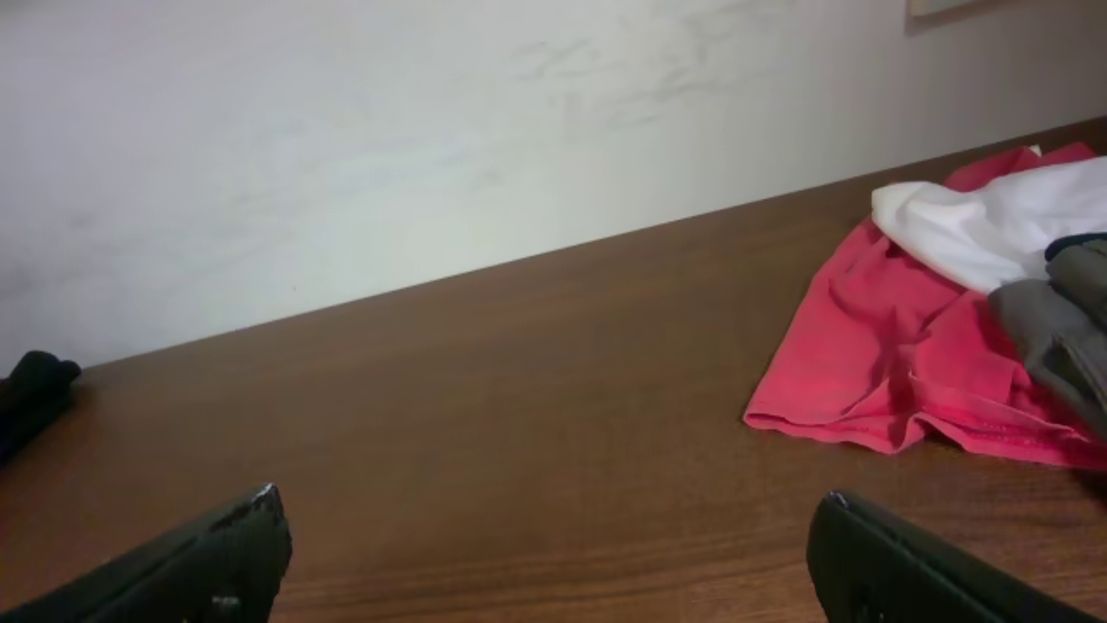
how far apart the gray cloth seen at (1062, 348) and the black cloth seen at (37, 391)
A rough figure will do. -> 89cm
